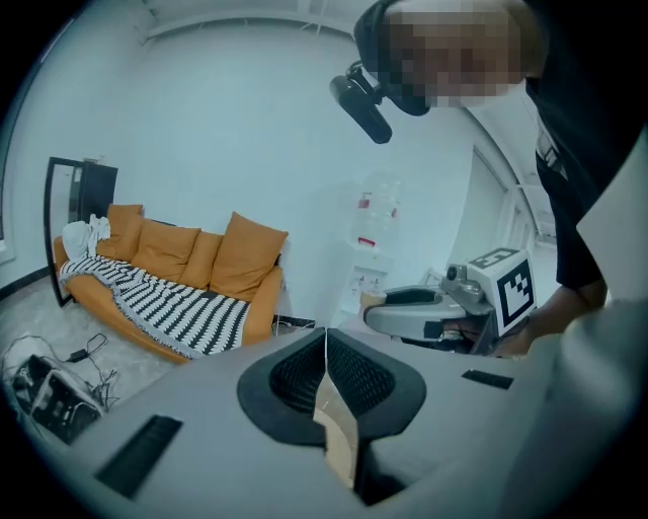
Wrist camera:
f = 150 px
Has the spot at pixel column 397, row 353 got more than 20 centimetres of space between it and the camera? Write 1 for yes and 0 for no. 0
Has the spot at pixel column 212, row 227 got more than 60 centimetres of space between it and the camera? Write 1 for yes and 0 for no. 1
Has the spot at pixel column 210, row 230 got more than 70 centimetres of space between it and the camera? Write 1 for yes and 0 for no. 1
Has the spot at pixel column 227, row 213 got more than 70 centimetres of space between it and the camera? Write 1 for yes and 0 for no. 1
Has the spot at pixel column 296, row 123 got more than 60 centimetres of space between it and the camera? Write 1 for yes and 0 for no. 1
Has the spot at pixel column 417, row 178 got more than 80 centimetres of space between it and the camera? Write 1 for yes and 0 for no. 1
